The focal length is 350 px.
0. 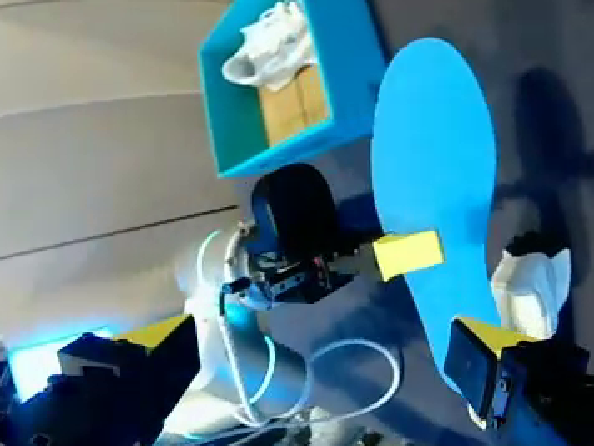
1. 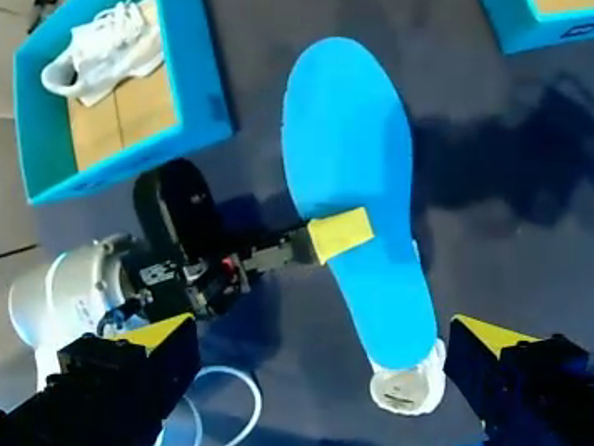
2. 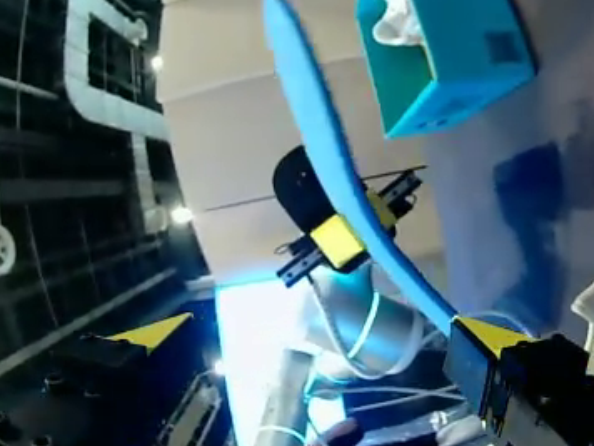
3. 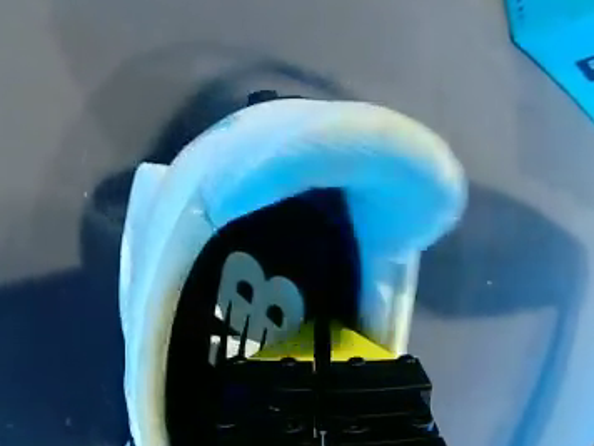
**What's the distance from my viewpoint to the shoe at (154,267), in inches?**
2.7 inches

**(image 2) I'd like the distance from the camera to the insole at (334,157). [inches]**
6.0 inches

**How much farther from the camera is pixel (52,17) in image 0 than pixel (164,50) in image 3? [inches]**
47.7 inches

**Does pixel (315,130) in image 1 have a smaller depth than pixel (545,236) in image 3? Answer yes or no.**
yes

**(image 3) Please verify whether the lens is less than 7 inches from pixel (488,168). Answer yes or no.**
no

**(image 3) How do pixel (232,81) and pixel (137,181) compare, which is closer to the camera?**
pixel (137,181)

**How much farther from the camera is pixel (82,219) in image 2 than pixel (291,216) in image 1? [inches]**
151.3 inches

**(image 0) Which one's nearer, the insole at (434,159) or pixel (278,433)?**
the insole at (434,159)

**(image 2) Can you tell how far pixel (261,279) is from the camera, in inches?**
79.8 inches

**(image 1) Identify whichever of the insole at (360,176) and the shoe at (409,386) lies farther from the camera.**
the shoe

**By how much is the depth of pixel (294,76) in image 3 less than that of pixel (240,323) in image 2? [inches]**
70.3 inches

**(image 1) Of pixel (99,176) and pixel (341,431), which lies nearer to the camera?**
pixel (99,176)

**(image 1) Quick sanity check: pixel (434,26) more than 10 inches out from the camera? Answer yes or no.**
yes

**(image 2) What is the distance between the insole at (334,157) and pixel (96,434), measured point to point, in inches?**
5.3 inches

